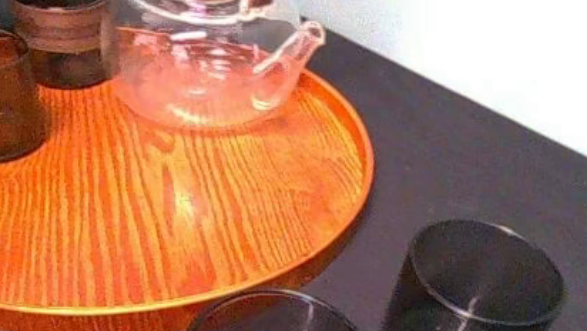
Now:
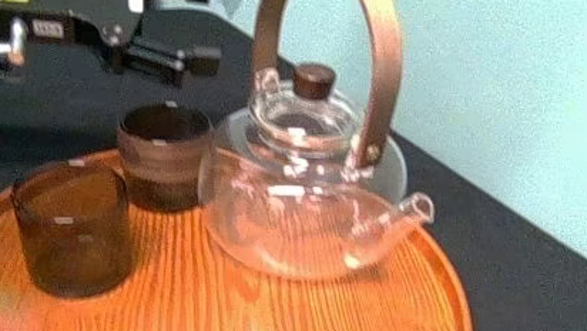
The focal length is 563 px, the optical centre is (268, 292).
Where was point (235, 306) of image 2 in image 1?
[153, 157]
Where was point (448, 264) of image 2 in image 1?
[348, 105]
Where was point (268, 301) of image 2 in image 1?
[184, 151]
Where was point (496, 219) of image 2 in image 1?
[391, 74]
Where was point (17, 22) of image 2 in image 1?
out of view
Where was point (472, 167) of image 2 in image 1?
[366, 33]
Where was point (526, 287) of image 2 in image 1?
[421, 125]
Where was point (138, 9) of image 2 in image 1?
out of view
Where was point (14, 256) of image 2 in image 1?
out of view
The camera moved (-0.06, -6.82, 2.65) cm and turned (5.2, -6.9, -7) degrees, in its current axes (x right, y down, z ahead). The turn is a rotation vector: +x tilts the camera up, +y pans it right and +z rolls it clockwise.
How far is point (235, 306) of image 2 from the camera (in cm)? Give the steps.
In image 1: (153, 157)
Lens distortion: small
With the camera's turn undone = (153, 157) rotated by (-5.2, 6.9, 7) degrees = (237, 203)
Shift in y = 203 - 306 = -103 px
Pixels from centre = 203 - 292 = -89 px
Depth = (focal length * move down - pixels from centre * move ahead) / shift = (563 * (-6.82) - (-89) * 2.65) / (-103) = (-3839.66 - (-235.85)) / (-103) = -3603.81 / (-103) = 35.0 cm
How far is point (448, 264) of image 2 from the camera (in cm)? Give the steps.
In image 1: (348, 105)
Lens distortion: small
With the camera's turn undone = (348, 105) rotated by (-5.2, 6.9, 7) degrees = (435, 171)
Shift in y = 171 - 264 = -93 px
Pixels from centre = 171 - 292 = -121 px
Depth = (focal length * move down - pixels from centre * move ahead) / shift = (563 * (-6.82) - (-121) * 2.65) / (-93) = (-3839.66 - (-320.65)) / (-93) = -3519.01 / (-93) = 37.8 cm
